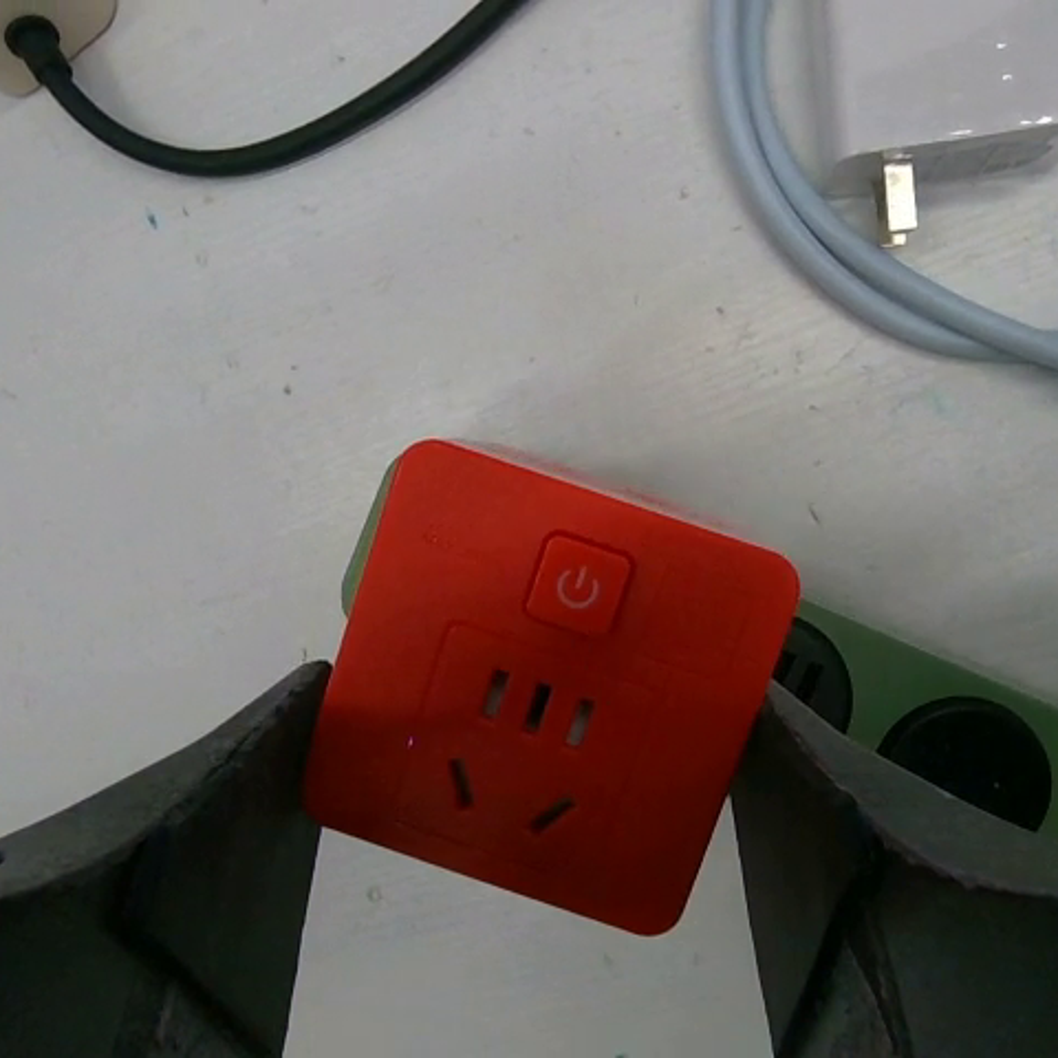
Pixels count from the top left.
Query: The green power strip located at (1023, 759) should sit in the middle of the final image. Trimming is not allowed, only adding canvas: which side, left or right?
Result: right
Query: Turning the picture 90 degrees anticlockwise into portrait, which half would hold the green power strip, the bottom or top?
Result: top
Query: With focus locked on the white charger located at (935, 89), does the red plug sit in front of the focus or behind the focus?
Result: in front of the focus
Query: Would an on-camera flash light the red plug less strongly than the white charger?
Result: no
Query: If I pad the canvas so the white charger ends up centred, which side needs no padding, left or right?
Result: left
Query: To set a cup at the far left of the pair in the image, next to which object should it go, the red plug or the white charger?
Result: the red plug
